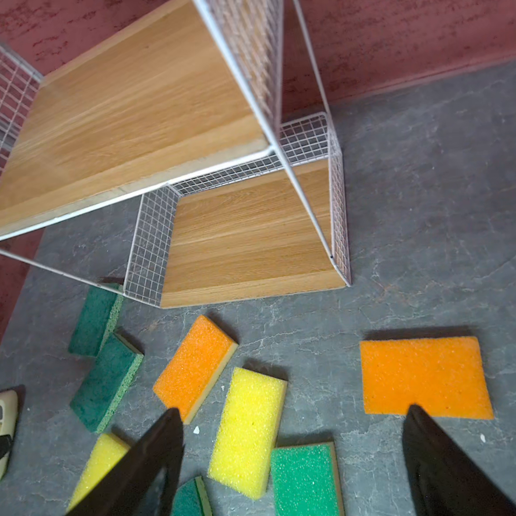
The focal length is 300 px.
**Question:** To place the orange-topped sponge located at (430, 373) at the yellow sponge located at (239, 468), which direction across the image would it travel, left or right?
(A) right (B) left
**Answer:** (B)

**Question:** fingertips short of the yellow sponge located at (239, 468) after moving the gripper 8 inches forward?
(A) Yes (B) No
**Answer:** (B)

**Question:** Is the gripper's fingertip position short of the orange-topped sponge located at (430, 373) after moving 20 inches forward?
(A) Yes (B) No
**Answer:** (B)

**Question:** which way does the yellow sponge located at (239, 468) move in the image to get to the orange-topped sponge located at (430, 373), up or down?
(A) up (B) down
**Answer:** (A)

